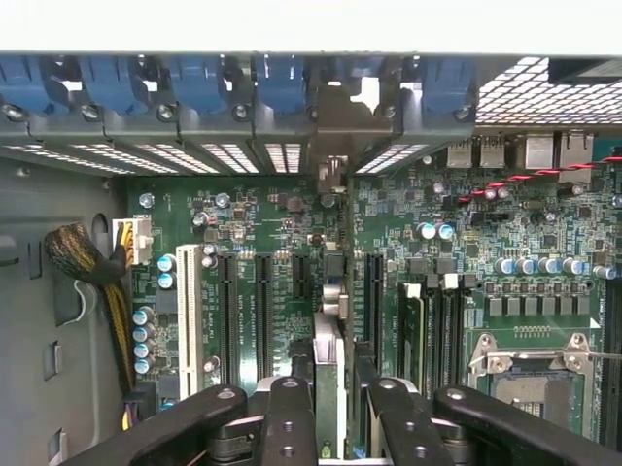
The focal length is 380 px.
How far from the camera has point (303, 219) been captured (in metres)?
0.21

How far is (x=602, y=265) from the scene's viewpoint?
223 millimetres

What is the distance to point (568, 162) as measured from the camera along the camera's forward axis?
18.9 centimetres

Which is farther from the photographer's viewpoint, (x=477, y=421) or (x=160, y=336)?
(x=160, y=336)

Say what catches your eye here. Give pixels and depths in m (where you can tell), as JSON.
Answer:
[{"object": "CPU socket", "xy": [525, 358], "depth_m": 0.216}, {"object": "gpu", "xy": [328, 334]}]

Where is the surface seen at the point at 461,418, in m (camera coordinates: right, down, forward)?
(0.037, 0.045, 0.093)

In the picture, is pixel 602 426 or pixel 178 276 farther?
pixel 602 426

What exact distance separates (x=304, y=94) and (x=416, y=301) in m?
0.13

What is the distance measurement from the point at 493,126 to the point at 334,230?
9.5 cm

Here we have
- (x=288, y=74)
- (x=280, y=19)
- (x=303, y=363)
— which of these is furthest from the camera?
(x=303, y=363)

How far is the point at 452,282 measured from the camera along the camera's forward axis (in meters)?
0.20

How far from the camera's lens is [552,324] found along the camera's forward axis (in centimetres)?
22.3

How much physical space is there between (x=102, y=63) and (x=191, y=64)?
0.02 meters

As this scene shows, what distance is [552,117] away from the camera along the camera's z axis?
0.17 metres

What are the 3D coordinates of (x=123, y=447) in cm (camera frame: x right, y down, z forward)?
(-3.8, 4.3, 7.7)

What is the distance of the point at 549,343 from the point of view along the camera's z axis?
0.22m

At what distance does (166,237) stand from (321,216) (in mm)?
87

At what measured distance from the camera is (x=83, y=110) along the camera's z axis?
0.330 ft
